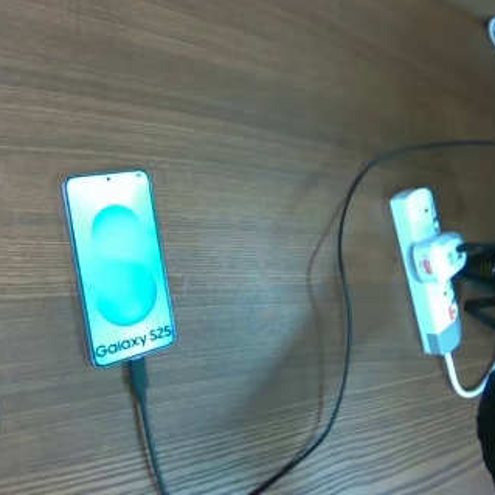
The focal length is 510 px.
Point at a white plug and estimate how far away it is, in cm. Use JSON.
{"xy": [438, 261], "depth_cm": 58.0}
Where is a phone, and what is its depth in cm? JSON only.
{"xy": [124, 294], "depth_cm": 38.7}
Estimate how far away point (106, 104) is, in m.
0.395
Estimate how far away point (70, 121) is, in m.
0.378
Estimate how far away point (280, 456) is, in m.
0.474
